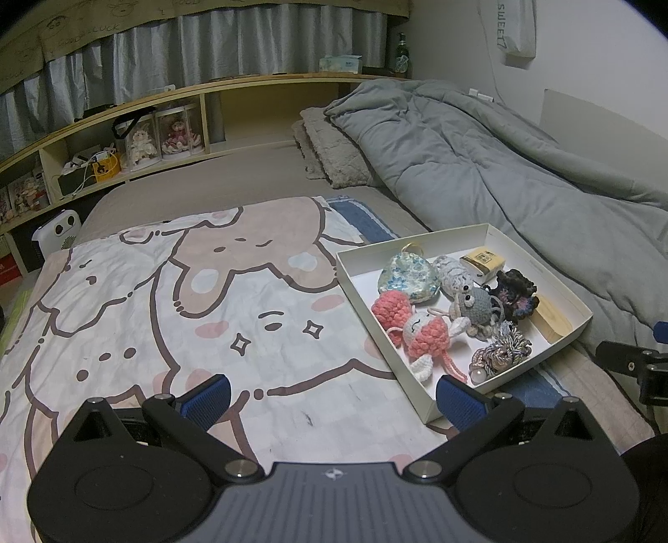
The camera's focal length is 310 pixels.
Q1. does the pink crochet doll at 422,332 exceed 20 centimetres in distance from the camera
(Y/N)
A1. Y

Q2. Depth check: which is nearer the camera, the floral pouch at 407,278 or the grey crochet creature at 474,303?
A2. the grey crochet creature

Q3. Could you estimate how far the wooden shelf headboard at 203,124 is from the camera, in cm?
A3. 93.3 centimetres

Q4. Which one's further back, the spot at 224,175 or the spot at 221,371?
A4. the spot at 224,175

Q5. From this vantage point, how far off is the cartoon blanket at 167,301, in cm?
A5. 44.0 centimetres

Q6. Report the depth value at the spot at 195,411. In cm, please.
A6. 10.0 centimetres

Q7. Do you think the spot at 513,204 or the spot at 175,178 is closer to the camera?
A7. the spot at 513,204

